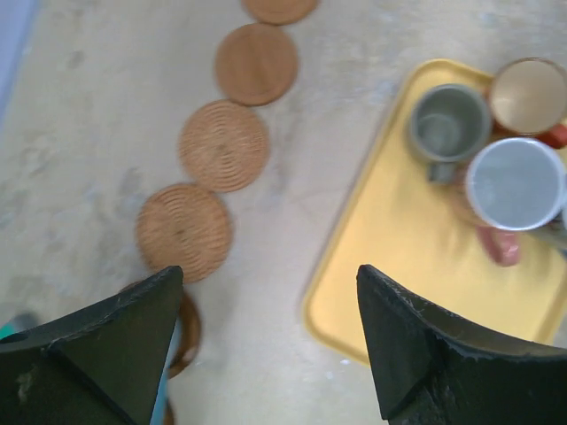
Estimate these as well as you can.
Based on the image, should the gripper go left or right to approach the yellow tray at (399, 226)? right
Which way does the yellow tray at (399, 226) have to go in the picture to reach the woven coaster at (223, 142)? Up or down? up
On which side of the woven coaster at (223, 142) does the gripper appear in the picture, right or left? right
